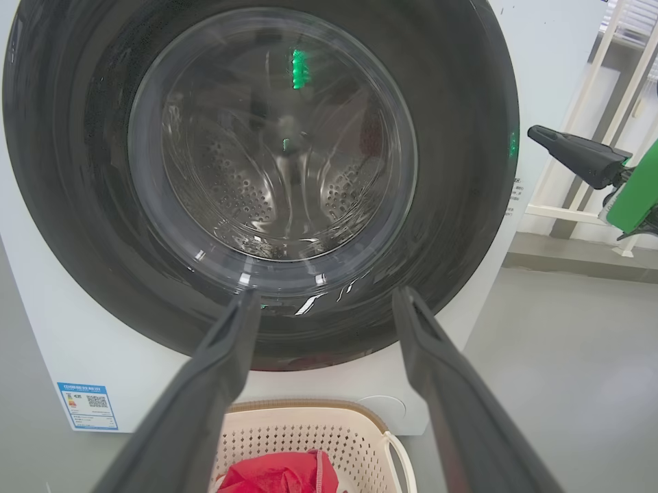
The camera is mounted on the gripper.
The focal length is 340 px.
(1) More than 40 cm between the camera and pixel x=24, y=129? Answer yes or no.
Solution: no
